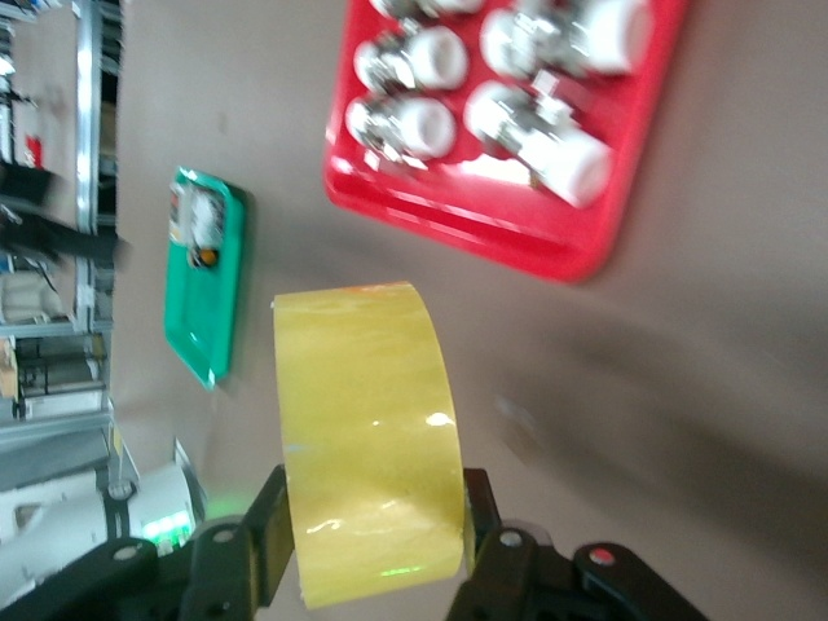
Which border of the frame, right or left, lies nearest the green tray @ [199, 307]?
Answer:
left
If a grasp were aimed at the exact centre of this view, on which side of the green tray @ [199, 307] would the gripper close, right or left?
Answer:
right
